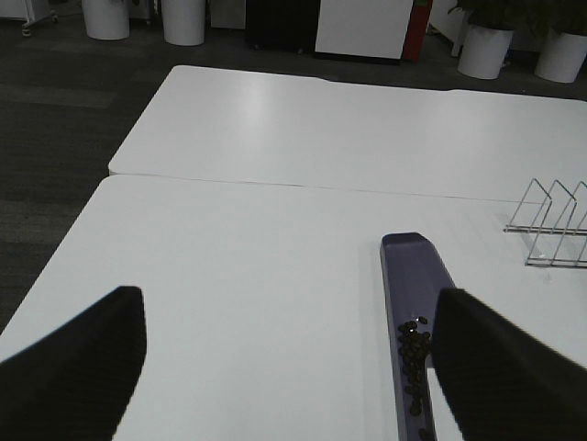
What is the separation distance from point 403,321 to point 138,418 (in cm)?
27.6

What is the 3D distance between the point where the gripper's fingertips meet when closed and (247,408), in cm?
32.7

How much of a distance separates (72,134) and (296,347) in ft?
6.475

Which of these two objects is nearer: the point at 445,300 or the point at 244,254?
the point at 445,300

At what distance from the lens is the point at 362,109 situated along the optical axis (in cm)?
97.8

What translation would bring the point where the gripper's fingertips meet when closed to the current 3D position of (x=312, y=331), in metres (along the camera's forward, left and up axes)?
(0.362, -0.022, -0.107)

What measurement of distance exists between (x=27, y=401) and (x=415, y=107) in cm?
101.8

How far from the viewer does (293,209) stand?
656mm

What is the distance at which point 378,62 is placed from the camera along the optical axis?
3.297m

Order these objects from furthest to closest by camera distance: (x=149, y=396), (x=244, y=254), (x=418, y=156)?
(x=418, y=156), (x=244, y=254), (x=149, y=396)

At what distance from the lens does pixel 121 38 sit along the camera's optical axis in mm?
3323

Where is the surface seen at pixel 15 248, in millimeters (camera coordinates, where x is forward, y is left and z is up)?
(1472, 891, -154)

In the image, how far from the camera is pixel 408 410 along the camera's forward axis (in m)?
0.416

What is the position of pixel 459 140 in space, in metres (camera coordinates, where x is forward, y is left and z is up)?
(0.891, -0.328, 0.118)

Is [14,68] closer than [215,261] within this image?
No

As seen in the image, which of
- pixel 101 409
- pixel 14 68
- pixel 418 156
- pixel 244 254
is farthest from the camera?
pixel 14 68

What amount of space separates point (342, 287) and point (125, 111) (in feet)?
6.859

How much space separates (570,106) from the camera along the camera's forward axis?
1.093 meters

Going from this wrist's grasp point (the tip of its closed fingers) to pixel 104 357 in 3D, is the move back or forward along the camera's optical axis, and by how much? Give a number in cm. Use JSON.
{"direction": "back", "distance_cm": 2.5}

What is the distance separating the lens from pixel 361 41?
125.79 inches

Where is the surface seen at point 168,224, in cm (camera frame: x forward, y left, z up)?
(60.5, 16.5, -3.2)

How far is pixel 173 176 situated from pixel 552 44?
10.880ft

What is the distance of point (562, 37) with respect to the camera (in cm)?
307.1

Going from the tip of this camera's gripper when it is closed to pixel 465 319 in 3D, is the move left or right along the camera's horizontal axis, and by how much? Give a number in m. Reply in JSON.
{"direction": "right", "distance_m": 0.039}

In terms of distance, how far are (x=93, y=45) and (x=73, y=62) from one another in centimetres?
35.1

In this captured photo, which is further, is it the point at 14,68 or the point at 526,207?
the point at 14,68

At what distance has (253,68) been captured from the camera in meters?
3.031
